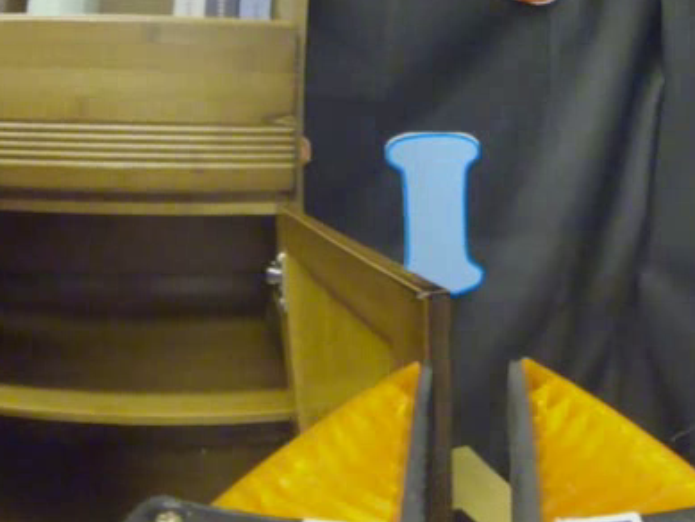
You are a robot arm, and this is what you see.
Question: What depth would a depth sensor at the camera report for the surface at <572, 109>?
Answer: approximately 915 mm

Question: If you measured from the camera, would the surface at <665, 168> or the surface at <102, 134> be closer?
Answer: the surface at <102, 134>

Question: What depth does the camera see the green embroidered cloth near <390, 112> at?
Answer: not in this picture

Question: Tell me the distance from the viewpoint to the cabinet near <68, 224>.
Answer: approximately 765 mm

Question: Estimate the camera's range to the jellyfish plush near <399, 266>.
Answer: can't see any jellyfish plush

